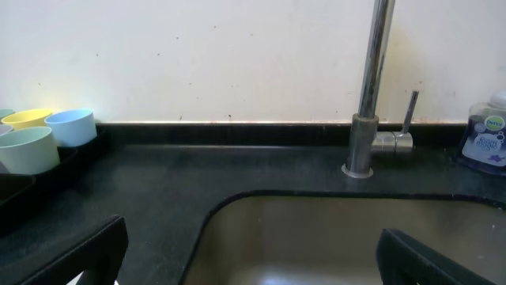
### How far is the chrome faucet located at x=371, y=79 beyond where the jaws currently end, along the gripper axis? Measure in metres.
~0.269 m

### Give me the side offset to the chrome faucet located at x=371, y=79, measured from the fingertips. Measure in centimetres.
13.7 cm to the right

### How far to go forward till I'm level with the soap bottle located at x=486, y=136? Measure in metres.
~0.257 m

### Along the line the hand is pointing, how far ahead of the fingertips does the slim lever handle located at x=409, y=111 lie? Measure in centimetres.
~26.5 cm

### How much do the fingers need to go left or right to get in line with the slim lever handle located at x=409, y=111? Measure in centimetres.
19.7 cm to the right

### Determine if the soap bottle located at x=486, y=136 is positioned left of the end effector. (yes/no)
No

